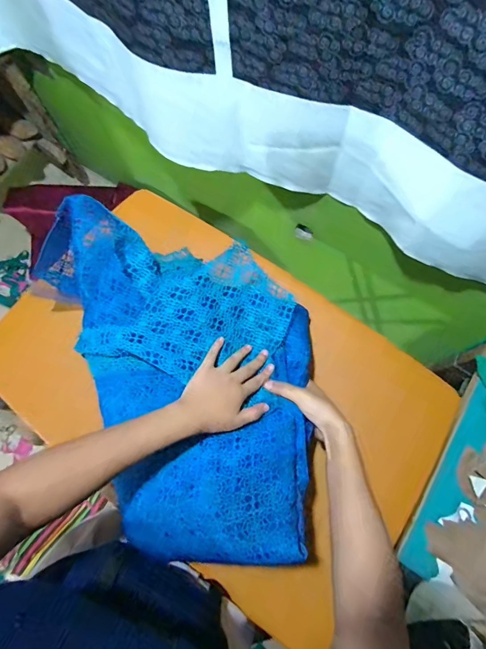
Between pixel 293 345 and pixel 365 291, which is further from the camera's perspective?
pixel 365 291

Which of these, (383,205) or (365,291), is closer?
(383,205)

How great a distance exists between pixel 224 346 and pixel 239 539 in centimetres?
24.6

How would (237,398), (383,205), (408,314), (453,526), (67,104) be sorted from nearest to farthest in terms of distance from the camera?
(237,398) < (453,526) < (383,205) < (408,314) < (67,104)

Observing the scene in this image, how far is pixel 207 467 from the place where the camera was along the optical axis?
439mm

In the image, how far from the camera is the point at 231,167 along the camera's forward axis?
0.801 metres

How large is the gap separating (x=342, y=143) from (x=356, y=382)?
48.4 centimetres

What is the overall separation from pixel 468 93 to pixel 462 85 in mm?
14

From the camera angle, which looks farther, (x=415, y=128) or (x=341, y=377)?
(x=341, y=377)

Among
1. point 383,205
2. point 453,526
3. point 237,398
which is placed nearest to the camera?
point 237,398

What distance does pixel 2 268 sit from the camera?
1448 mm

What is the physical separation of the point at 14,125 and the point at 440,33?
4.895ft

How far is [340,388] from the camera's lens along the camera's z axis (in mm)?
769

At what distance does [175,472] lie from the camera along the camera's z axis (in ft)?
1.464

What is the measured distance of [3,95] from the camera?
1.189 meters

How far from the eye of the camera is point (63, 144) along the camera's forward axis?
4.679 feet

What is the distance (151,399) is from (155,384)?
22 mm

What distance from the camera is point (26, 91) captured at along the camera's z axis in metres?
1.203

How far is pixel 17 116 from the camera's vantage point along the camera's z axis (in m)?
1.305

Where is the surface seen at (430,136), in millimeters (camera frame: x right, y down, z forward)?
(295, -296, 542)

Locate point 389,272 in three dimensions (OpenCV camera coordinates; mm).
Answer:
(442, -158, 1038)

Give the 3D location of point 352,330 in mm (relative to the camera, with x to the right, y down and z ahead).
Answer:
(238, 14, 747)

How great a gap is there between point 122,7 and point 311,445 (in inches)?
31.78
